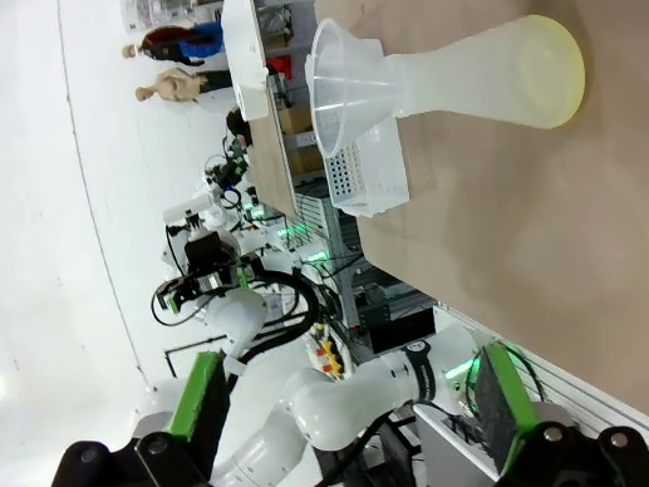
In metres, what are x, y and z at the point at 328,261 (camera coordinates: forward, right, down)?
(1.916, 0.016, 0.076)

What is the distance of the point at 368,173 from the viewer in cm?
69.7

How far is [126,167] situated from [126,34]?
1367mm

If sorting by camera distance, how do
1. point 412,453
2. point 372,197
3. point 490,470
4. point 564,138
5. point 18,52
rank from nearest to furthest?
1. point 564,138
2. point 372,197
3. point 490,470
4. point 412,453
5. point 18,52

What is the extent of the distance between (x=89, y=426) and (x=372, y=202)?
4800 millimetres

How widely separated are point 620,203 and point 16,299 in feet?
15.859

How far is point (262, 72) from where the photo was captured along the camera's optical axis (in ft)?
5.377

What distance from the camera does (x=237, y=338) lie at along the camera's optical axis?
2.555 ft

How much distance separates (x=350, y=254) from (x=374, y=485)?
1521 mm

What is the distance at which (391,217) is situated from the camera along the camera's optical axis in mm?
828

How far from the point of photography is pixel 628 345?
34.5 centimetres

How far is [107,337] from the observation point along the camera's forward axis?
4.215 meters

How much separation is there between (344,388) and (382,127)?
461 millimetres

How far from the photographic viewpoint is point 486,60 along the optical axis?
1.017 ft

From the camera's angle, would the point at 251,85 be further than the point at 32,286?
No

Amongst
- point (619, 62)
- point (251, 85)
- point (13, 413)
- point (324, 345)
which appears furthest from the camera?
point (13, 413)

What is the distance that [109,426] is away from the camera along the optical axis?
4276 millimetres

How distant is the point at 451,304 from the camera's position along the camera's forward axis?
0.678 metres

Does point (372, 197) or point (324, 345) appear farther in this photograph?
point (324, 345)

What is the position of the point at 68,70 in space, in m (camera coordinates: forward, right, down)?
(3.768, -2.527, -1.686)

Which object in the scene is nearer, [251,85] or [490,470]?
[490,470]

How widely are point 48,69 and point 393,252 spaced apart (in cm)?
436.4

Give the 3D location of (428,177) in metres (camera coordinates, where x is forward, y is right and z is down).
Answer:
(0.647, 0.151, -0.096)
